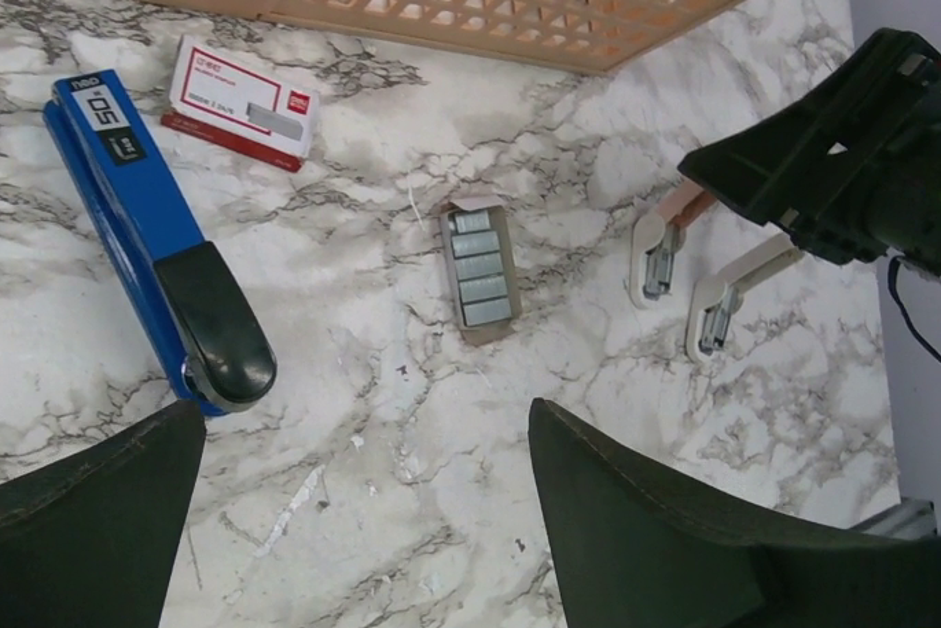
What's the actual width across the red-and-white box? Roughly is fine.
It's about 38 mm across.
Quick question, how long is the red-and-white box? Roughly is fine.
close to 67 mm
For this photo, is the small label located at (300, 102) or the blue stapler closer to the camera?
The blue stapler is nearer the lens.
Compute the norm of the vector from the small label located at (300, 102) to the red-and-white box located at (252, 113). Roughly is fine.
Straight line: 26 mm.
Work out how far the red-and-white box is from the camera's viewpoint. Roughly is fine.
It's 279 mm away.
